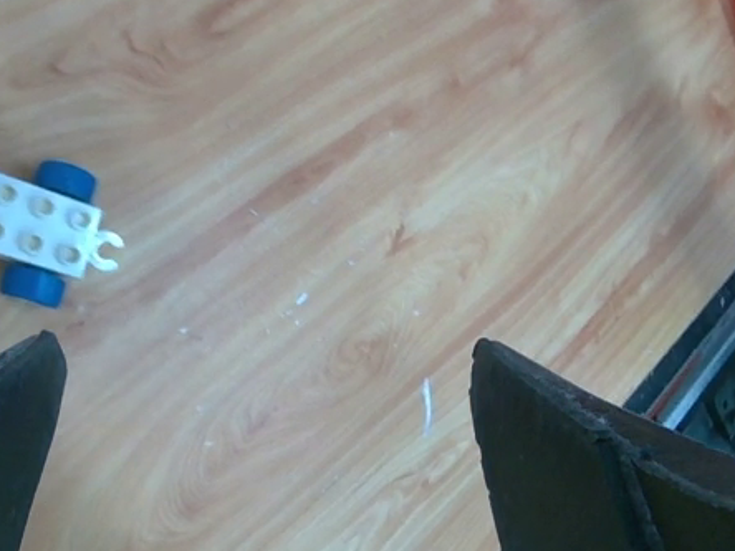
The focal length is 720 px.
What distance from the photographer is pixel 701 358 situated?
602 mm

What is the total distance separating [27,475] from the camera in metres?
0.121

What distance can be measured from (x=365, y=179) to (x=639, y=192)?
252mm

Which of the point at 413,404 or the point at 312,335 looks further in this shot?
the point at 413,404

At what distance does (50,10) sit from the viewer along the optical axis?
31.5cm

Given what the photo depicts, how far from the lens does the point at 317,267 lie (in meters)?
0.395

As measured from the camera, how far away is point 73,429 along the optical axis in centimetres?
31.3

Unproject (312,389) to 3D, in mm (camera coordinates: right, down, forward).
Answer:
(-31, 62, 389)

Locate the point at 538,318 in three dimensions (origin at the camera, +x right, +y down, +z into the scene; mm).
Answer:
(111, 28, 495)

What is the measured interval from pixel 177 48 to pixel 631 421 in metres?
0.310

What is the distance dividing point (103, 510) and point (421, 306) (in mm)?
213

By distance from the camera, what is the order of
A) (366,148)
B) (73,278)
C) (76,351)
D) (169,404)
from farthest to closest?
(366,148) → (169,404) → (76,351) → (73,278)

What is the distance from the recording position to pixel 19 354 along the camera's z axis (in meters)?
0.120

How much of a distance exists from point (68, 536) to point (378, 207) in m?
0.240

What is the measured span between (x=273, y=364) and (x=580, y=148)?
11.19 inches

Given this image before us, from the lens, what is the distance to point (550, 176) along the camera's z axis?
50.9cm

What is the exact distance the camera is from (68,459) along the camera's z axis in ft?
1.022

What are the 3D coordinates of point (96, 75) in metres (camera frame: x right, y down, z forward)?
(-0.130, -0.096, 0.327)

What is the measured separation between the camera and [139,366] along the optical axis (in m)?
0.333

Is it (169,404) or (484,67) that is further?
(484,67)

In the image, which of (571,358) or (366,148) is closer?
(366,148)

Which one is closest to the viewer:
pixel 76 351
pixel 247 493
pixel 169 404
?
pixel 76 351

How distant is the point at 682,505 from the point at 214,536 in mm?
312
